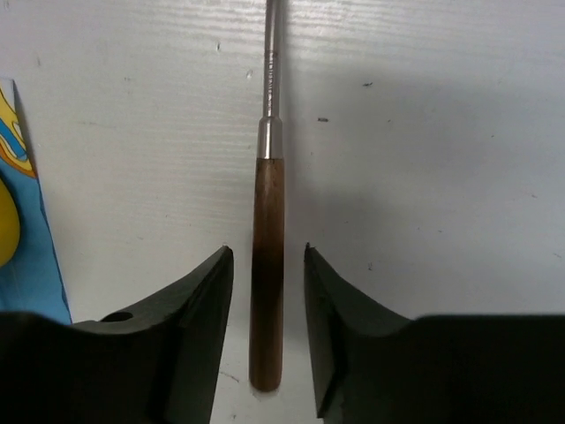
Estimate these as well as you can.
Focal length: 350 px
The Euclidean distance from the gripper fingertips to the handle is 2.2 centimetres.
